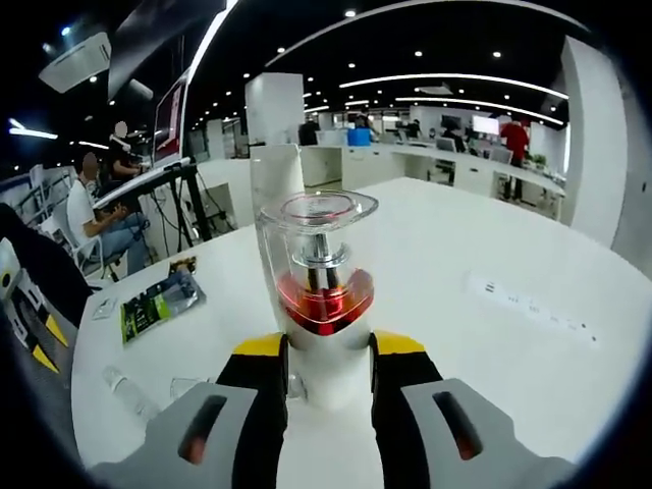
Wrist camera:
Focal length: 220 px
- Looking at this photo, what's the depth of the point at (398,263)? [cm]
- I'd say 31.7cm.
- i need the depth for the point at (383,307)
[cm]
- About 24.0cm from the camera.
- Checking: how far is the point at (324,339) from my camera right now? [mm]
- It's roughly 86mm from the lens.
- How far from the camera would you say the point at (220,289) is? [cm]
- Depth: 28.0cm.
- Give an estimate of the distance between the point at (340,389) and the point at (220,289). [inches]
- approx 9.2in
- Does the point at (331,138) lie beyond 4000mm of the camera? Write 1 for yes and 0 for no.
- 0
